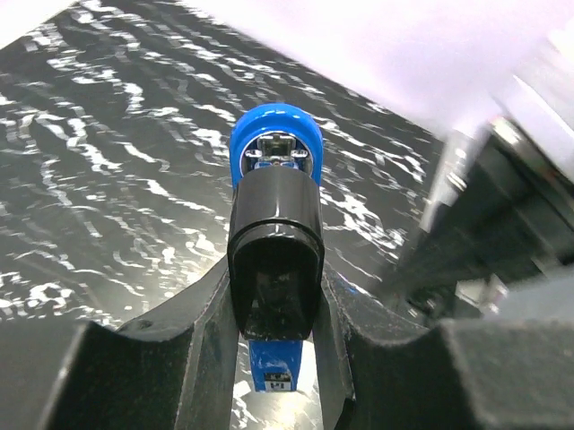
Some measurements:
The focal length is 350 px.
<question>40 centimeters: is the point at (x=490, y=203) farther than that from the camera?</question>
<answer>No.</answer>
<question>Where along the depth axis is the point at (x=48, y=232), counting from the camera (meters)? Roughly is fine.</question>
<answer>That's 0.44 meters.</answer>
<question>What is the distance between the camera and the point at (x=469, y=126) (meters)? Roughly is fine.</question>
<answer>0.67 meters.</answer>
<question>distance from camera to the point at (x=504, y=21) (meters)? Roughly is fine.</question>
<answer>About 0.51 meters.</answer>
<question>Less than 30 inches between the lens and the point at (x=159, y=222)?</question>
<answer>Yes.</answer>
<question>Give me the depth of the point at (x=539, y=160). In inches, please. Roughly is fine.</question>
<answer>I'd estimate 6 inches.</answer>
